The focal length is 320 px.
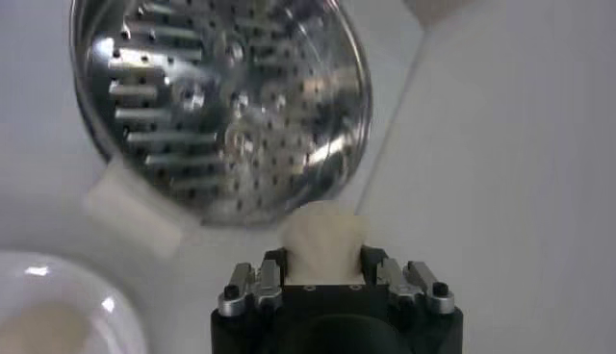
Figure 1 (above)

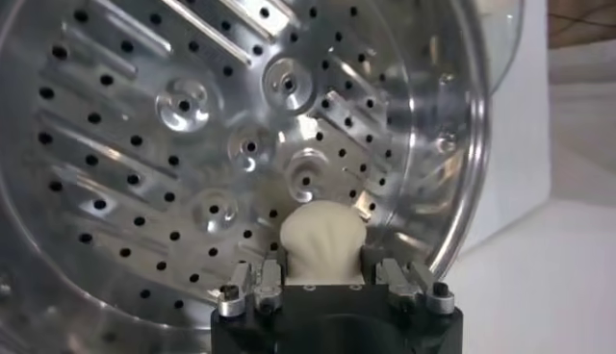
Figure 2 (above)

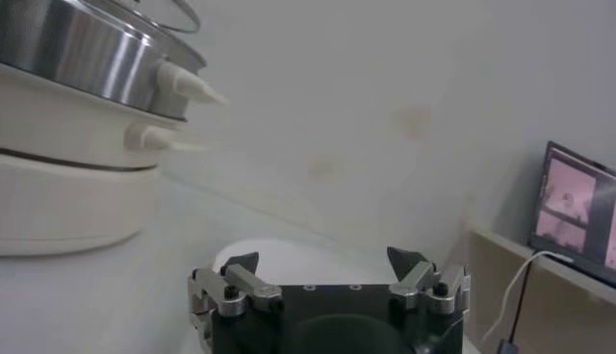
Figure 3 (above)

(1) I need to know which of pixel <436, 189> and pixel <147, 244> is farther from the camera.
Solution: pixel <436, 189>
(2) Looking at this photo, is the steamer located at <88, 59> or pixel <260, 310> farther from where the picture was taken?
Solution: the steamer located at <88, 59>
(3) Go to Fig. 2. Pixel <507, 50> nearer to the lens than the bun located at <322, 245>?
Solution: no
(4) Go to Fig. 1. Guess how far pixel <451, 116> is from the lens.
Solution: 596 mm
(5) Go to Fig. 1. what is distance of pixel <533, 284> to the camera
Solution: 348 mm
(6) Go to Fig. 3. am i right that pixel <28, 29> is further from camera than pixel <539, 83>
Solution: no
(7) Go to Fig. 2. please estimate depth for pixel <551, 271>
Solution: 485 mm
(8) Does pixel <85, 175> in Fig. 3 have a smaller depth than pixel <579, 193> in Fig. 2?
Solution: yes
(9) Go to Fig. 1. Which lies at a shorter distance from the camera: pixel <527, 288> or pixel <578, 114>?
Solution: pixel <527, 288>
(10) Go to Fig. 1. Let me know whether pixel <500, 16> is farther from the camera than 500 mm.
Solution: yes
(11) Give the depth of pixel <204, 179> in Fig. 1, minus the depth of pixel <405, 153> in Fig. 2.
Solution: 69 mm
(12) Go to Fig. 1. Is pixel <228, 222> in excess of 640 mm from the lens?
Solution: no
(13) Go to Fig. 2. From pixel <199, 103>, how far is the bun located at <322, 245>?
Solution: 125 mm
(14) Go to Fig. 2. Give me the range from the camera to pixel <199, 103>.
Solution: 205 mm
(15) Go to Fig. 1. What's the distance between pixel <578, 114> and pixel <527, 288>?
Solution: 243 mm
